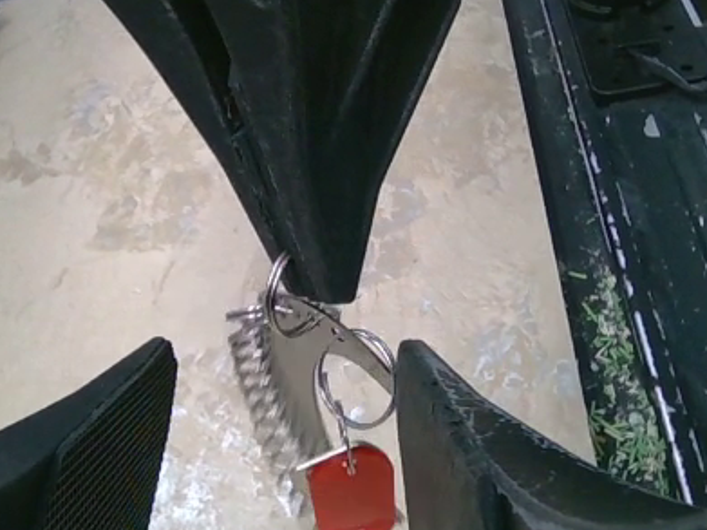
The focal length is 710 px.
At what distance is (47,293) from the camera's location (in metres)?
0.456

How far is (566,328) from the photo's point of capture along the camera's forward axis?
0.356 m

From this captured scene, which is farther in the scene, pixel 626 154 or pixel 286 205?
pixel 626 154

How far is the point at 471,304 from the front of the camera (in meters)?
0.379

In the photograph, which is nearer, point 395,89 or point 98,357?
point 395,89

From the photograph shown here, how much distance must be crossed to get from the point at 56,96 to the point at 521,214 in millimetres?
421

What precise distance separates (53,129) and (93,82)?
6.0 cm

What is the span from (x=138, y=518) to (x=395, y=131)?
0.097 metres

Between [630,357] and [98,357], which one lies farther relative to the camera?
[98,357]

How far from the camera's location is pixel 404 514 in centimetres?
31.8

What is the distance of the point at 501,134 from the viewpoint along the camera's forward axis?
448mm

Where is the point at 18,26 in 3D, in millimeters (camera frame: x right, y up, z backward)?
(-343, 245, -695)

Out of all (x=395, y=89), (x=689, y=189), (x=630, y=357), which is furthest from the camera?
(x=689, y=189)

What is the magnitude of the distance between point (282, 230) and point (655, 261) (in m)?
0.275

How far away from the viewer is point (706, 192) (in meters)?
0.381

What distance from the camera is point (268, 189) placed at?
144 millimetres

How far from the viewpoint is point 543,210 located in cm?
40.4

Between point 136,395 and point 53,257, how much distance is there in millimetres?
399

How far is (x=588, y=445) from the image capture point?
0.320 metres

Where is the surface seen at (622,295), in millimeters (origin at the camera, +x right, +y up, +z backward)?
(137, -15, -364)

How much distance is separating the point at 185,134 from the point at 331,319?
1.292 feet

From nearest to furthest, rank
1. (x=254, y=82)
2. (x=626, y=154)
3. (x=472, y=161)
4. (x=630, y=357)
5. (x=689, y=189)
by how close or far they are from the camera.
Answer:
(x=254, y=82), (x=630, y=357), (x=689, y=189), (x=626, y=154), (x=472, y=161)

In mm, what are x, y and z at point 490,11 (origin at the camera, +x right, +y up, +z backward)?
(103, 191, -527)
